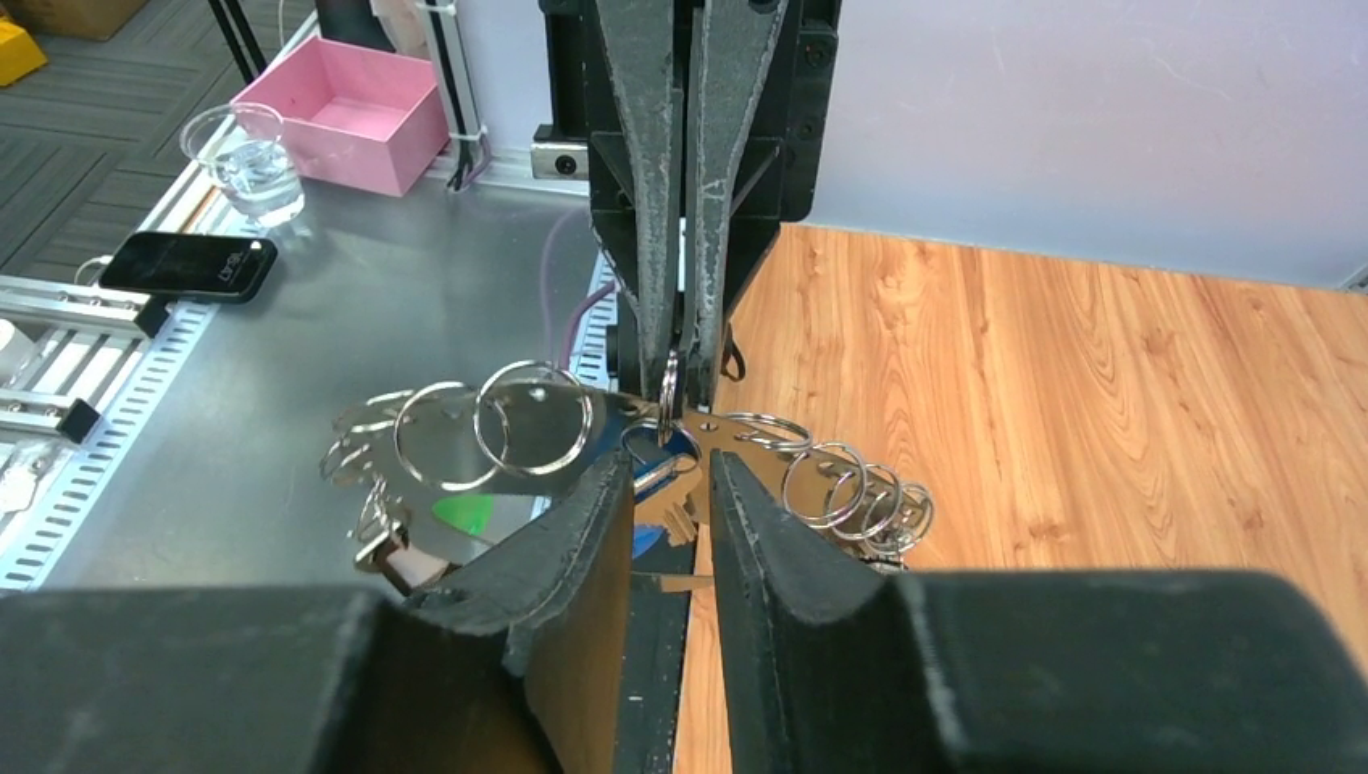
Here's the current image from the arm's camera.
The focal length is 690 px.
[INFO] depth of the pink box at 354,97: 81 centimeters
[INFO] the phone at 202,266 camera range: 65 centimeters
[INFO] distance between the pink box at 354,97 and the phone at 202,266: 29 centimeters
